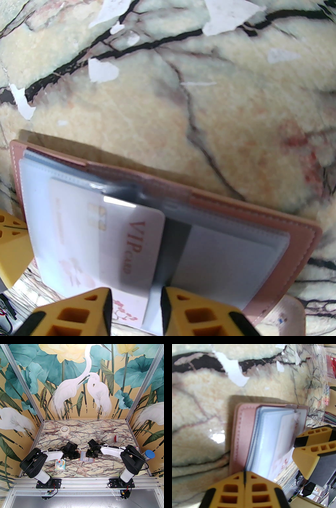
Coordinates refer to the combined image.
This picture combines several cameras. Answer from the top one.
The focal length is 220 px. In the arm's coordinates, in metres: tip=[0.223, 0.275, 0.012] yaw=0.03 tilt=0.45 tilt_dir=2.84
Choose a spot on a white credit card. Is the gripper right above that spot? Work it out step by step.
White credit card: pixel (133, 242)
Where the gripper would land: (144, 278)
Error right in the picture ≈ -0.005 m
Error up in the picture ≈ 0.020 m
Picture right, in the arm's axes = (cos(yaw), sin(yaw)) = (cos(0.03), sin(0.03)) = (1.000, 0.030)
Picture up, in the arm's axes = (-sin(yaw), cos(yaw)) = (-0.030, 1.000)
Move = error right × picture right + error up × picture up = -0.005 × (1.000, 0.030) + 0.020 × (-0.030, 1.000) = (-0.006, 0.020) m
Goal = tip + move = (0.223, 0.275) + (-0.006, 0.020) = (0.217, 0.295) m
Length of the move = √((-0.006)² + 0.020²) = 0.021 m
Lined up (within 0.02 m)? 0.021 ≥ 0.02, so no
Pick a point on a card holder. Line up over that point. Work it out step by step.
Card holder: pixel (277, 236)
Where the gripper would land: (144, 278)
Error right in the picture ≈ 0.050 m
Error up in the picture ≈ 0.031 m
Picture right, in the arm's axes = (cos(yaw), sin(yaw)) = (cos(0.03), sin(0.03)) = (1.000, 0.030)
Picture up, in the arm's axes = (-sin(yaw), cos(yaw)) = (-0.030, 1.000)
Move = error right × picture right + error up × picture up = 0.050 × (1.000, 0.030) + 0.031 × (-0.030, 1.000) = (0.049, 0.033) m
Goal = tip + move = (0.223, 0.275) + (0.049, 0.033) = (0.272, 0.308) m
Length of the move = √(0.049² + 0.033²) = 0.059 m
Already lined up (within 0.02 m)? 0.059 ≥ 0.02, so no
